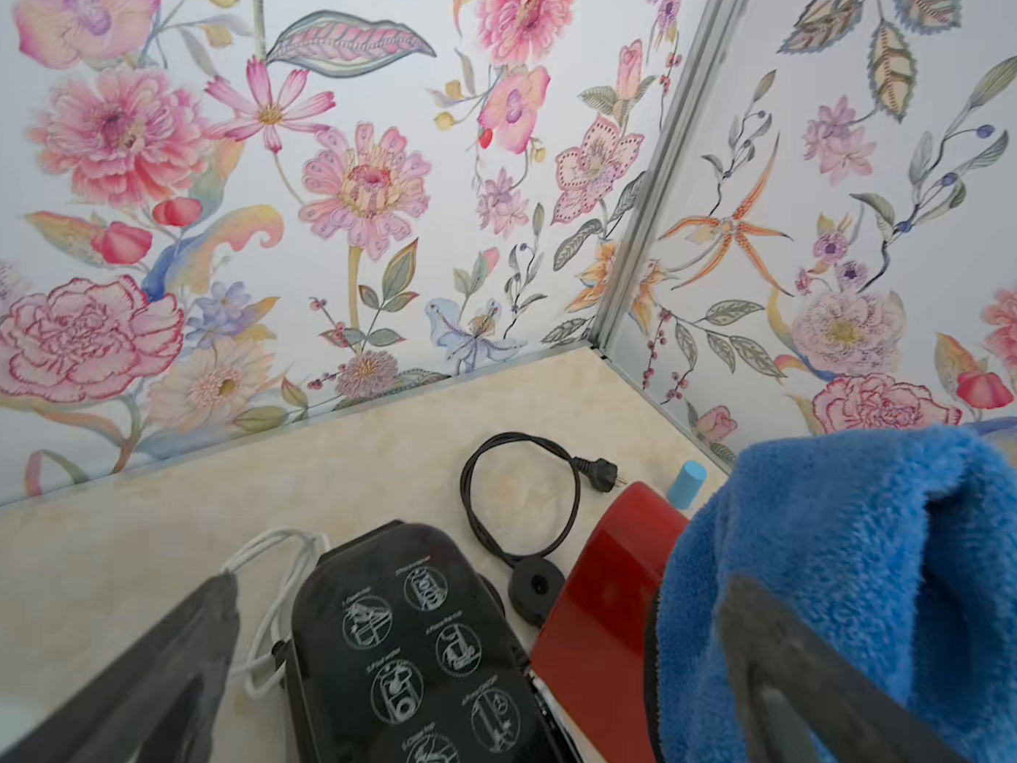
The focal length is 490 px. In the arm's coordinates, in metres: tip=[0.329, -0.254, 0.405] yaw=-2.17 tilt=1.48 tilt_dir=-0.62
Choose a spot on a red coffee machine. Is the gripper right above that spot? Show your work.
Red coffee machine: at (606, 584)
Spot straight below the gripper: below the picture
Gap right in the picture ≈ 0.144 m
Gap up in the picture ≈ 0.167 m
Picture right, in the arm's axes = (cos(yaw), sin(yaw)) = (cos(-2.17), sin(-2.17)) = (-0.564, -0.826)
Picture up, in the arm's axes = (-sin(yaw), cos(yaw)) = (0.826, -0.564)
Move = gap right * picture right + gap up * picture up = 0.144 * (-0.564, -0.826) + 0.167 * (0.826, -0.564) = (0.057, -0.213) m
Target = tip + move = (0.329, -0.254) + (0.057, -0.213) = (0.386, -0.467) m
Distance to move = sqrt(0.057^2 + (-0.213)^2) = 0.220 m
Lined up (within 0.02 m)? 0.220 >= 0.02, so no
